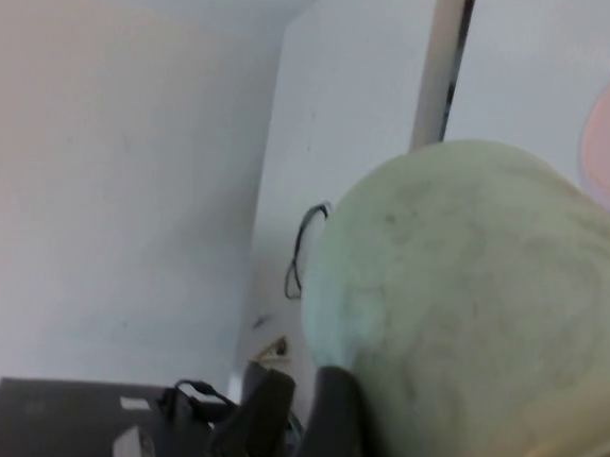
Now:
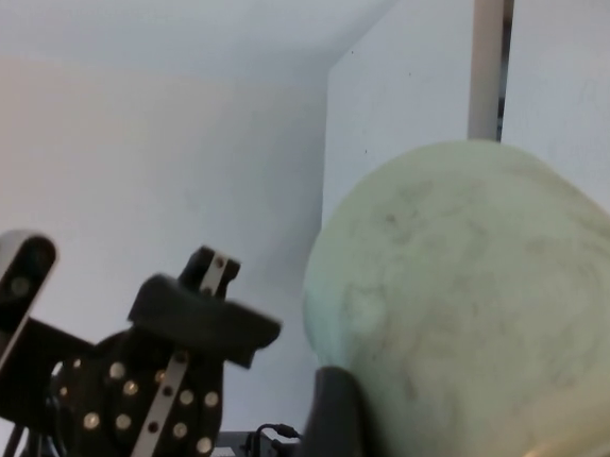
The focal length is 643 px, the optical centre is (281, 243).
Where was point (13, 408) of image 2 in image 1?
moved
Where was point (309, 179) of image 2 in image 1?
[253, 142]
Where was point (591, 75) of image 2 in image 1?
[542, 66]
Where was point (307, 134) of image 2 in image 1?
[256, 96]
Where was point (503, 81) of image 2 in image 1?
[457, 63]
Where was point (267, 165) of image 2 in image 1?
[212, 122]
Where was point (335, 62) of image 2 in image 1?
[292, 25]
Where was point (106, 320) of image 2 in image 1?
[27, 262]
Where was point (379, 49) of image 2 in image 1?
[339, 17]
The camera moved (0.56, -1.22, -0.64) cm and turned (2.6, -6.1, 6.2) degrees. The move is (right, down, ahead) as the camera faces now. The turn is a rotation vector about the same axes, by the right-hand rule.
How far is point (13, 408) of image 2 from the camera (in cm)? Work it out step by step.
Same point in image 1: it moved, so can't triangulate
Estimated depth ≈ 27.4 cm
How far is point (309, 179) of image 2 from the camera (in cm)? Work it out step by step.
Same point in image 1: (253, 142)
Lens distortion: small
Without the rotation = (253, 142) rotated by (-2.6, 6.1, -6.2) degrees = (312, 172)
Shift in y = 172 - 179 = -7 px, too small to triangulate
Estimated depth ≈ 115.3 cm
